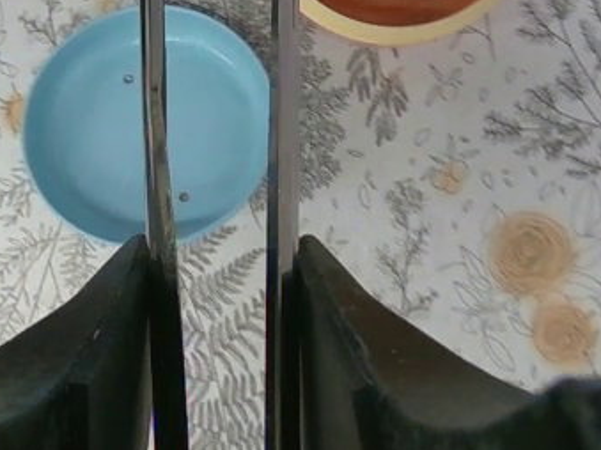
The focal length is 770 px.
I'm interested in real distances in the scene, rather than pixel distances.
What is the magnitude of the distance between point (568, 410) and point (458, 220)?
34.0cm

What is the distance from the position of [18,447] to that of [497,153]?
0.339 metres

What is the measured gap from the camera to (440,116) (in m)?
0.363

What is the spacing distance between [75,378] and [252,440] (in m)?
0.317

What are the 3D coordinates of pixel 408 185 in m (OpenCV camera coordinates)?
(0.050, -0.019, 0.367)

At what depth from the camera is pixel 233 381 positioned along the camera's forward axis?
379 mm

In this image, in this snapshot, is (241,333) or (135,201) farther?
(241,333)

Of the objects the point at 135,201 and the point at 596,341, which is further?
the point at 596,341

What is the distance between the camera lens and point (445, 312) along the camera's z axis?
376 mm

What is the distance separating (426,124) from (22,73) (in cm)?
19.5

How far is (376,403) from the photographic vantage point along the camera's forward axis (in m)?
0.072

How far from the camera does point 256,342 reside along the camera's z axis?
0.377 metres

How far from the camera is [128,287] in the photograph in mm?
111

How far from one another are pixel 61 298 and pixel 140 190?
72 mm

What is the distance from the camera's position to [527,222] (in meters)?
0.370

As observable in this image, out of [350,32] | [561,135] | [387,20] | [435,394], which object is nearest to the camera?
[435,394]

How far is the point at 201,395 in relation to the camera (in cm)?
38.0

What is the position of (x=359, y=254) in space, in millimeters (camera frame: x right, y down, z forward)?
(27, 13, 371)

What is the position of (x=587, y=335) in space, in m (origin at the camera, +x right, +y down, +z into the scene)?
(0.133, 0.051, 0.378)

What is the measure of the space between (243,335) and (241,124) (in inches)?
4.05

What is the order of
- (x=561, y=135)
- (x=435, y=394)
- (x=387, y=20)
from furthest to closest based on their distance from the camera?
1. (x=561, y=135)
2. (x=387, y=20)
3. (x=435, y=394)

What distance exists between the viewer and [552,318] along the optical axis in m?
0.377

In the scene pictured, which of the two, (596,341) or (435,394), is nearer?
(435,394)
